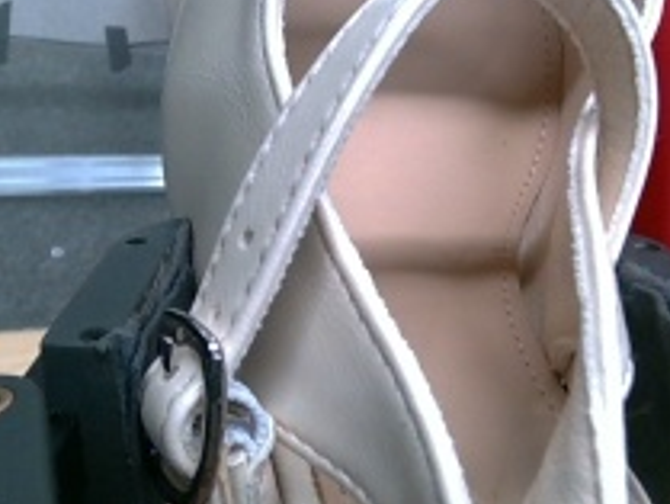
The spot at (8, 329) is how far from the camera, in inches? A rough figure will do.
44

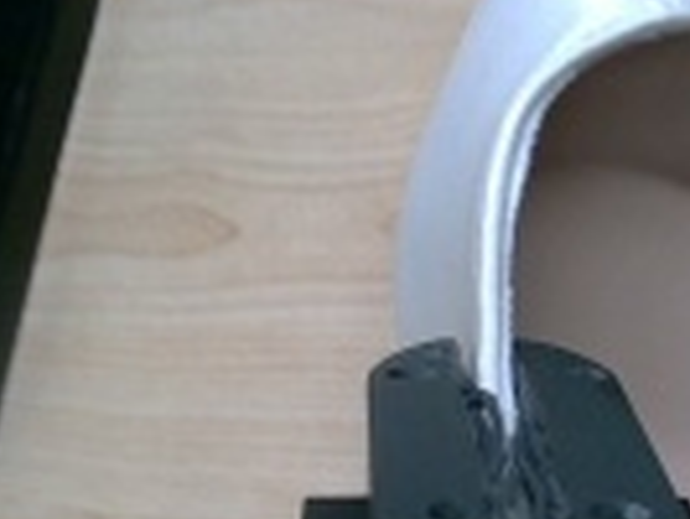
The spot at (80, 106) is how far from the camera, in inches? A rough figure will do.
9

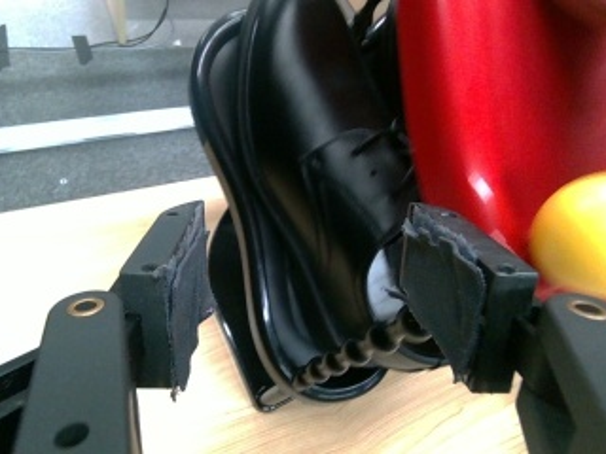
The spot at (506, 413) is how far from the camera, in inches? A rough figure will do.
19

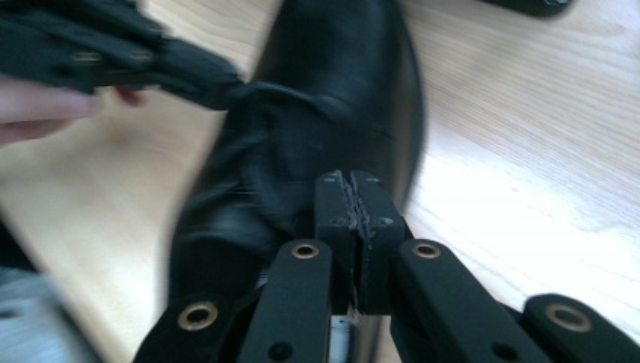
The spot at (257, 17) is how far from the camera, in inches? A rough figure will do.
10

